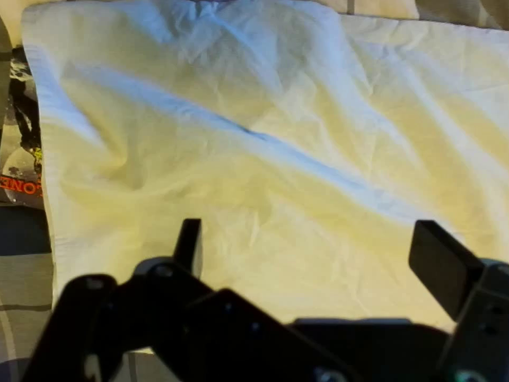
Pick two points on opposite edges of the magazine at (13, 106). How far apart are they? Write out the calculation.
True size ≈ 16.8 cm
Edges: (11, 50), (17, 205)
Size in pixels = √((17 - 11)² + (205 - 50)²) = 155 px
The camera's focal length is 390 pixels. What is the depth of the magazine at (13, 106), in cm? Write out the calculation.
Depth = focal length × true size / size in pixels = 390 × 16.8 / 155 = 42.3 cm
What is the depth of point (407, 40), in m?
0.43
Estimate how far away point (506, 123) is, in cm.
42.0
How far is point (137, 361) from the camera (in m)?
0.54
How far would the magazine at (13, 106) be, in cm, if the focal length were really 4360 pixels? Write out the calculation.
Depth = focal length × true size / size in pixels = 4360 × 16.8 / 155 = 472.6 cm
